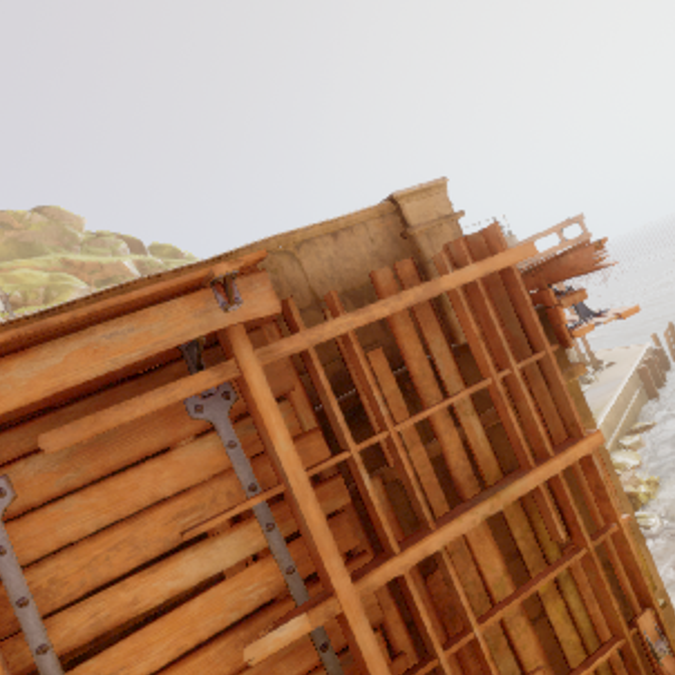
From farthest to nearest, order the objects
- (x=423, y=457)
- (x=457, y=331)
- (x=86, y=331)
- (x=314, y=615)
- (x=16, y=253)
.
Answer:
(x=16, y=253), (x=457, y=331), (x=423, y=457), (x=314, y=615), (x=86, y=331)

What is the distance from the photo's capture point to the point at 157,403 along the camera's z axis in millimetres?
5221

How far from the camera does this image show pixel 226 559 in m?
5.44

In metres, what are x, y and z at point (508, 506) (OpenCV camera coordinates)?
(1.54, 1.50, 6.25)

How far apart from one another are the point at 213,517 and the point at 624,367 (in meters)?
26.5

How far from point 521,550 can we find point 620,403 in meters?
19.8

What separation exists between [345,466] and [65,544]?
1994 mm

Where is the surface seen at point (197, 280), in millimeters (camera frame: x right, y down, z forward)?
(-905, -400, 5172)

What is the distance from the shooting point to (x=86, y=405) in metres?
5.33

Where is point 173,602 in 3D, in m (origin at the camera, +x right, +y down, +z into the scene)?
(-1.06, 1.81, 5.35)

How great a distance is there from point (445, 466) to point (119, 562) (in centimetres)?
260

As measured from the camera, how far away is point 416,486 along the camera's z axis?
18.9ft

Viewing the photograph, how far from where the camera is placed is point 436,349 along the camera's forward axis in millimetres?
6263

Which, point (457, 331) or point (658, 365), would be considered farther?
point (658, 365)

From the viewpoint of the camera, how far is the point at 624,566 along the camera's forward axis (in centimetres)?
650

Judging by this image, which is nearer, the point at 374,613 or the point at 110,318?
the point at 110,318

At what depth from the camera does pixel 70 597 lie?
512cm

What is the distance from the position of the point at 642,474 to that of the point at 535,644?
1542cm

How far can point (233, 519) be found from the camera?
553 centimetres

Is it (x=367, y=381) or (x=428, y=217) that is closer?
(x=367, y=381)

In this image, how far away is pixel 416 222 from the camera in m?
6.51

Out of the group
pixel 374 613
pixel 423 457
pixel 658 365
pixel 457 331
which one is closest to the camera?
pixel 374 613

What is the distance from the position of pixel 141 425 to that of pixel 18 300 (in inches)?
970
